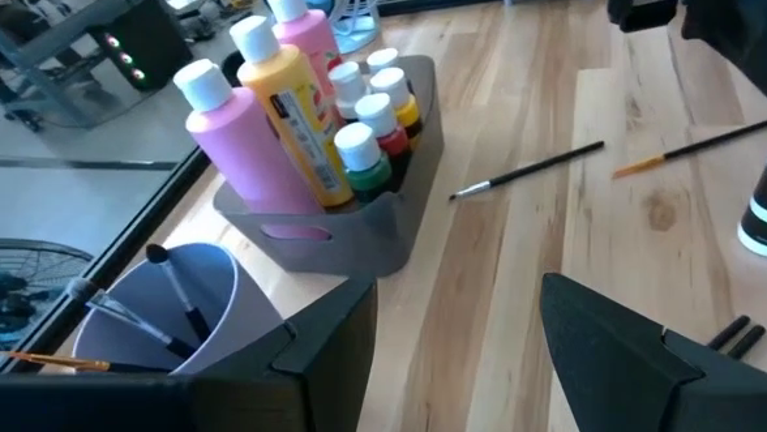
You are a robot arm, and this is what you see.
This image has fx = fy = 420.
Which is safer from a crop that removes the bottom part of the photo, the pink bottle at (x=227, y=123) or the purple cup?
The pink bottle.
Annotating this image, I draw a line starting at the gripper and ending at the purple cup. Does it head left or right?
Left.
